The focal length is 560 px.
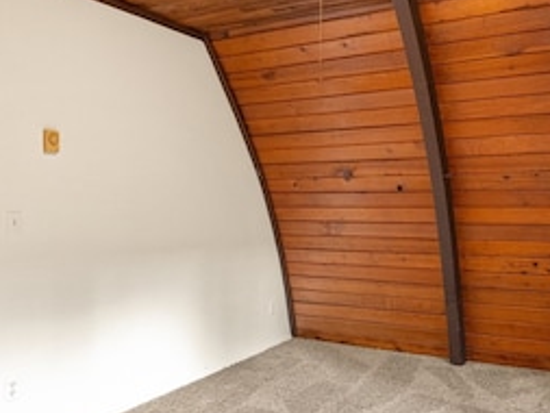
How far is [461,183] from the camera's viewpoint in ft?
11.5

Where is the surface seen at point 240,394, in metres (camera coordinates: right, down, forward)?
(-0.19, 1.17, 3.57)

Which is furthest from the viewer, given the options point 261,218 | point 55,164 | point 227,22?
point 261,218

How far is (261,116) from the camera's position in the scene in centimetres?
407

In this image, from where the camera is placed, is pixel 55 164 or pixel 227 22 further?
pixel 227 22

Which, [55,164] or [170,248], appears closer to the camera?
[55,164]

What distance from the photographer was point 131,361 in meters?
3.38

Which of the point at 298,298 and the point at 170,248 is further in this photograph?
the point at 298,298

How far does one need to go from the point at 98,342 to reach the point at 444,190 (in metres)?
2.18

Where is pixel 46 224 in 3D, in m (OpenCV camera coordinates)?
(-1.09, 0.09, 2.92)

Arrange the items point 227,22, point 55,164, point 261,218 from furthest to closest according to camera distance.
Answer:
1. point 261,218
2. point 227,22
3. point 55,164

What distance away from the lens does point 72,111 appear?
3.03 m

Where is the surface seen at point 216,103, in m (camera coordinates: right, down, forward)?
(-0.38, -0.72, 4.02)

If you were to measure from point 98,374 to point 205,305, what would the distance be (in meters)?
0.92

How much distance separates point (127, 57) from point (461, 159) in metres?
2.09

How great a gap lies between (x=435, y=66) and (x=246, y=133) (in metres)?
1.56

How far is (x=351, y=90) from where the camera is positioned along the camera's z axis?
140 inches

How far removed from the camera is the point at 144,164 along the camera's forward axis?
3475 mm

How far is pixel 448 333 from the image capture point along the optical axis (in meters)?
3.90

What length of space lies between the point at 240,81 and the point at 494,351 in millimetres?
2629

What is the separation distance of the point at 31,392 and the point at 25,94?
55.7 inches

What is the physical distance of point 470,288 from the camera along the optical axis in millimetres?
3802

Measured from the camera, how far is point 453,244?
3.61 meters
